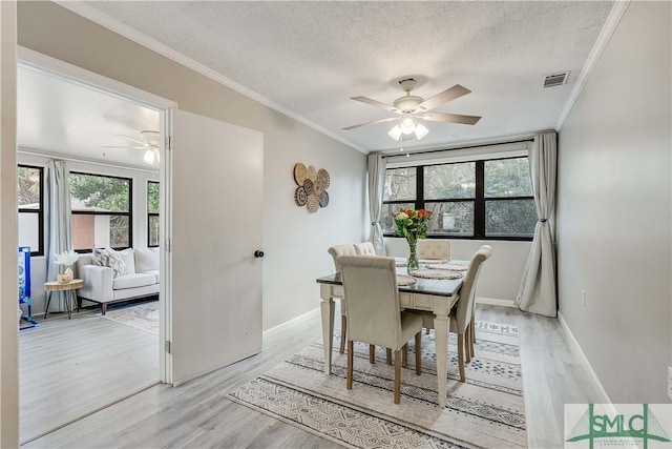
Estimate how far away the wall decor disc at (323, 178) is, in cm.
428.9
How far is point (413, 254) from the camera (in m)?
3.018
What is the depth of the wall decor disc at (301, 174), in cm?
381.4
